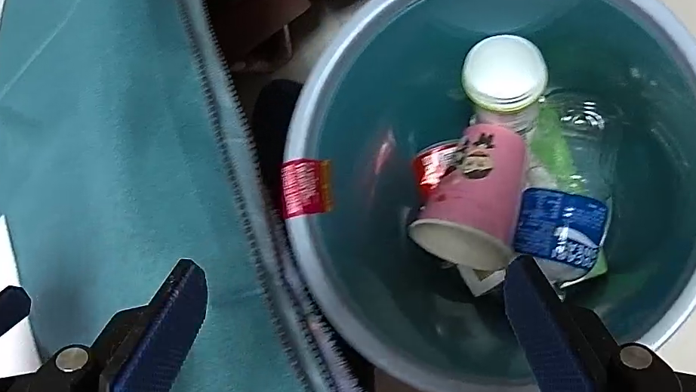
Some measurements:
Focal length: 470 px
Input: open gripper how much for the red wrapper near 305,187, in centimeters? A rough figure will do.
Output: 3 cm
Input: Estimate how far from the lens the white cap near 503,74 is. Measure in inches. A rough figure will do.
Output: 11 in
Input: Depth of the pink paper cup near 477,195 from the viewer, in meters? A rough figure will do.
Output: 0.28 m
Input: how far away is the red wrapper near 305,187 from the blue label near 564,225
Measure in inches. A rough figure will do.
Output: 7 in
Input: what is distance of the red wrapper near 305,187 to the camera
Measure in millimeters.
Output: 249 mm
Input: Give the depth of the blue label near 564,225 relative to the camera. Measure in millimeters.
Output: 274 mm
